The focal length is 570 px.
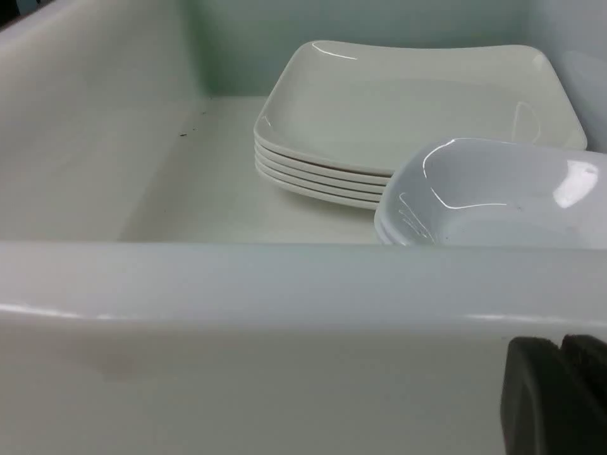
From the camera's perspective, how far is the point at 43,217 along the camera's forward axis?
347mm

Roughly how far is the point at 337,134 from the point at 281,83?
0.074 metres

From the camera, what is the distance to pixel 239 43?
583 mm

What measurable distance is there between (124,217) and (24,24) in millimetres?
145

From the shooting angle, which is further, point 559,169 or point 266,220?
point 266,220

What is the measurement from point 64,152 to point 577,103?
1.264ft

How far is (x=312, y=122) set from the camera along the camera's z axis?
0.489 m

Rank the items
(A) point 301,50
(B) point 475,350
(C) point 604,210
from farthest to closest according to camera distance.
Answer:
1. (A) point 301,50
2. (C) point 604,210
3. (B) point 475,350

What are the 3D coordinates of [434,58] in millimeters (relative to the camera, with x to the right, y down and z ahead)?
(125, -161, 541)

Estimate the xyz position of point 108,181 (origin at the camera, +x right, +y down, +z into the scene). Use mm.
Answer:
(-140, -33, 421)

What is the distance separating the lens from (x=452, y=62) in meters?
0.537

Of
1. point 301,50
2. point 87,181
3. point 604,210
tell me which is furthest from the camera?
point 301,50

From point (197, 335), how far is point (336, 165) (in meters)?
0.259

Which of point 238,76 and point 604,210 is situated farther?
point 238,76

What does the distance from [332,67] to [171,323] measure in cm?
43.9

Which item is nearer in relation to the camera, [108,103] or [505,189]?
[505,189]

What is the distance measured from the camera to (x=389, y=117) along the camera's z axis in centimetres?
49.4

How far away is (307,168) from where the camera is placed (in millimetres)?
401

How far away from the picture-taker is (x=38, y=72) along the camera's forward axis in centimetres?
34.4

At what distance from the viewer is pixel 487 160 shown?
0.306 metres

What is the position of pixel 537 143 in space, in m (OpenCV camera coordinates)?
(0.182, -0.066, 0.439)

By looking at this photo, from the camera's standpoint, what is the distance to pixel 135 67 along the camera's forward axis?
0.466 m

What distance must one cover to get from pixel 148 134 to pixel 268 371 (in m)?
0.376
